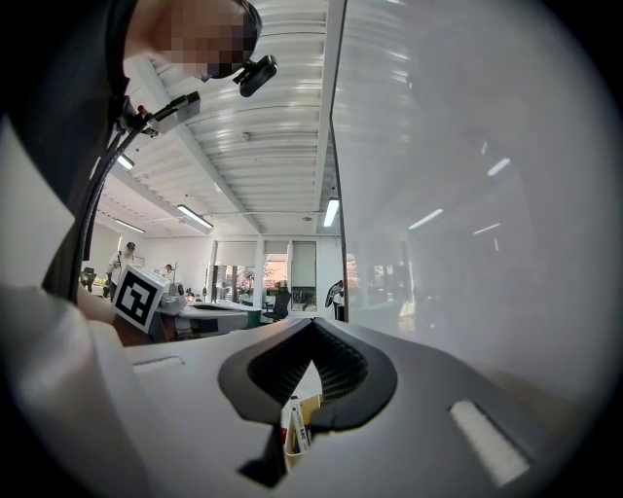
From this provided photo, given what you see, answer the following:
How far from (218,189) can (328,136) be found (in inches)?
73.57

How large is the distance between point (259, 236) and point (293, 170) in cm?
217.8

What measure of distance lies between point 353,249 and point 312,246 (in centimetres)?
349.7

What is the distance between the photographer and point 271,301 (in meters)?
3.449

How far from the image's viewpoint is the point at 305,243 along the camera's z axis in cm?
374.4

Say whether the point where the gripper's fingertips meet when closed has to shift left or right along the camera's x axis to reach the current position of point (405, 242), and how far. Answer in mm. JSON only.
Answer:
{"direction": "right", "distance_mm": 97}

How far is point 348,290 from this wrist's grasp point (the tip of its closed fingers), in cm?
17.8

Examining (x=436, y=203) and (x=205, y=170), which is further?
(x=205, y=170)

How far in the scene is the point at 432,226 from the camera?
0.099m

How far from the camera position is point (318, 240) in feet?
12.393

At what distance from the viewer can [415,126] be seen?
99 mm

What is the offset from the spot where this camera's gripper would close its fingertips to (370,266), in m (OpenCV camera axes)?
(0.086, -0.026, 0.092)

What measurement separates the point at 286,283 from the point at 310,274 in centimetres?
61.7

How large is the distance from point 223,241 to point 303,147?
3.324 metres

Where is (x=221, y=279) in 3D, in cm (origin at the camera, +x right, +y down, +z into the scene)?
(-249.4, 89.2, 352.9)

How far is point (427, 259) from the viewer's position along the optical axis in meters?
0.105

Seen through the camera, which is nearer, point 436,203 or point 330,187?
point 436,203

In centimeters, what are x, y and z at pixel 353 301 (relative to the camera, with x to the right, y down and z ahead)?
(6.9, 9.6, 24.4)

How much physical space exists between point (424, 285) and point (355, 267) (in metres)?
0.139

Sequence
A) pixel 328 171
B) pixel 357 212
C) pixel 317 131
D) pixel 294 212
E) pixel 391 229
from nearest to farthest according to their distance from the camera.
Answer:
pixel 391 229 → pixel 357 212 → pixel 317 131 → pixel 328 171 → pixel 294 212

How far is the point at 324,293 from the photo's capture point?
351.1 centimetres

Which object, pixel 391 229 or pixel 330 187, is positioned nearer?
pixel 391 229

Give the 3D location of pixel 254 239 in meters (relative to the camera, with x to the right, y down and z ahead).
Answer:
(-1.584, -0.181, 3.742)

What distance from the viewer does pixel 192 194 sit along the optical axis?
2315 millimetres

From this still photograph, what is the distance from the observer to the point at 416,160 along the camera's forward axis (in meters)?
0.109

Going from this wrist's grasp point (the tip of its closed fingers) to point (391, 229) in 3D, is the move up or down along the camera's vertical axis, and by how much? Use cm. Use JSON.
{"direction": "up", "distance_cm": 7.3}

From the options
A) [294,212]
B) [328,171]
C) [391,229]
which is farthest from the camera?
[294,212]
